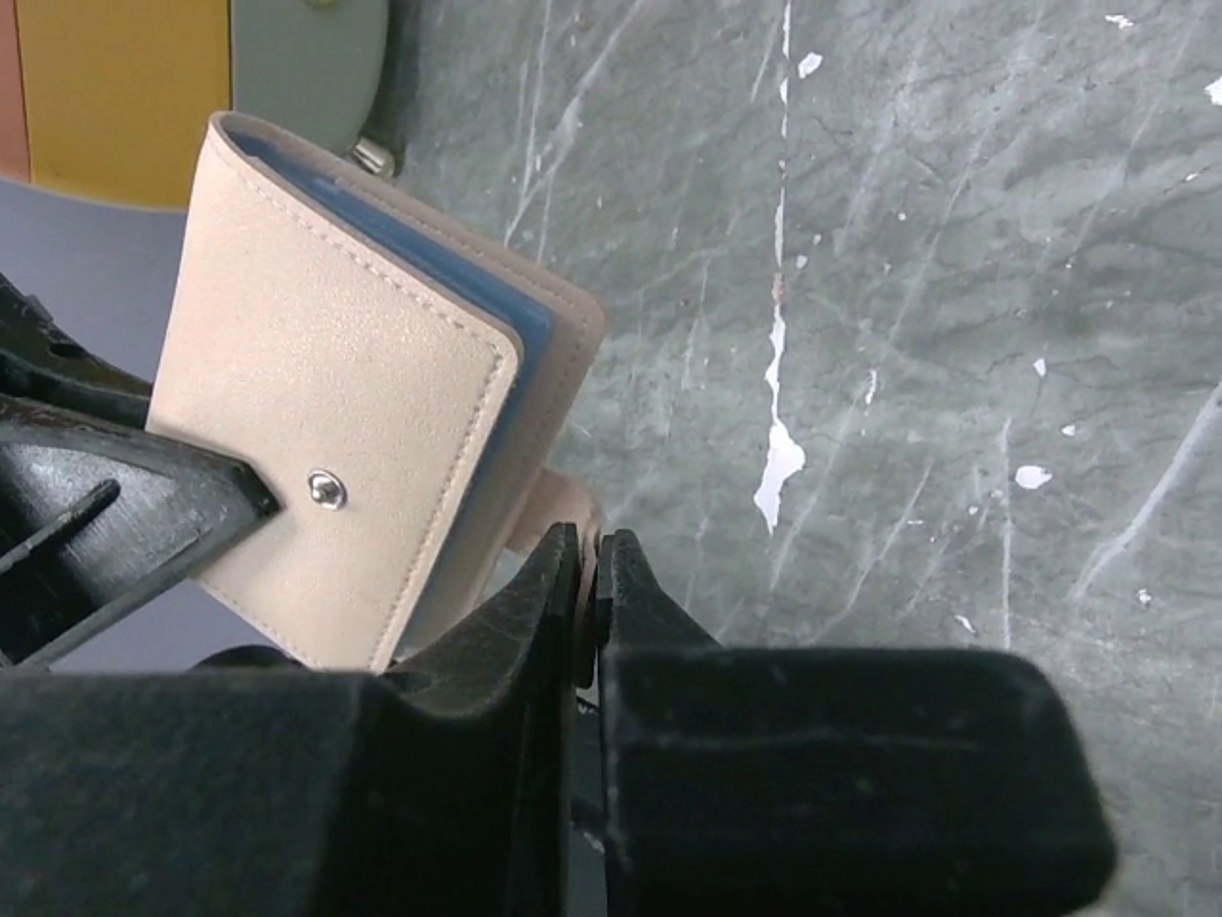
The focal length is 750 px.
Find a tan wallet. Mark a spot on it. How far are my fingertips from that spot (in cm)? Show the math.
Where the fingertips would meet: at (609, 538), depth ≈ 14.9 cm
Tan wallet: at (363, 348), depth ≈ 12.9 cm
Forward = object depth - fingertip depth = 12.9 - 14.9 = -2.0 cm
Right of the fingertips ≈ -4.2 cm
Down from the fingertips ≈ -3.5 cm
Straight-line distance = √(forward² + right² + down²) = √((-2.0)² + (-4.2)² + (-3.5)²) = 5.8 cm
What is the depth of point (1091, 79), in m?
0.178
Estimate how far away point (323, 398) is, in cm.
13.8
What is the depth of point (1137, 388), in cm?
17.7
